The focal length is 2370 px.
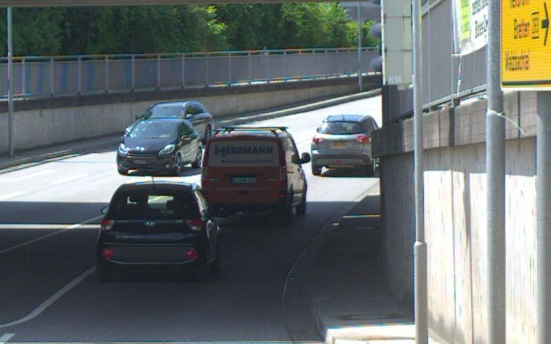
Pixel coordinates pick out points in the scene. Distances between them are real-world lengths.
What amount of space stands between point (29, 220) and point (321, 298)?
61.7ft

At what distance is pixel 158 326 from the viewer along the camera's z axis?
88.6 ft

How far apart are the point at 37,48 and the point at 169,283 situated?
152 feet

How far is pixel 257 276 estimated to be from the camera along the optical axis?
1426 inches

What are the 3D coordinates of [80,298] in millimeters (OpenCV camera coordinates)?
(-2606, 1675, 31572)

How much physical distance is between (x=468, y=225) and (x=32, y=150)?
165 feet

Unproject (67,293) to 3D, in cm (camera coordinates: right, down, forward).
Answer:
(-286, 166, 3246)

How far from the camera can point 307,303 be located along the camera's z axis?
103 ft

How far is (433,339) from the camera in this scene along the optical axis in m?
23.3

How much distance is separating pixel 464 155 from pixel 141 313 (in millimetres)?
7834

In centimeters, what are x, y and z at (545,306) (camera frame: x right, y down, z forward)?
(198, 98, 1747)

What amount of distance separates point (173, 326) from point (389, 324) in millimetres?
2825

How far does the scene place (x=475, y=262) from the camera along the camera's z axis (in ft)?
71.3

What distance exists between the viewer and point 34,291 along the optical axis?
32.7 meters

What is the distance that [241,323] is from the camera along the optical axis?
27.8 meters

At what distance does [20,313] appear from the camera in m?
28.8

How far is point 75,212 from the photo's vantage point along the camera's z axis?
2047 inches

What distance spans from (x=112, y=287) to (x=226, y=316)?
558 cm
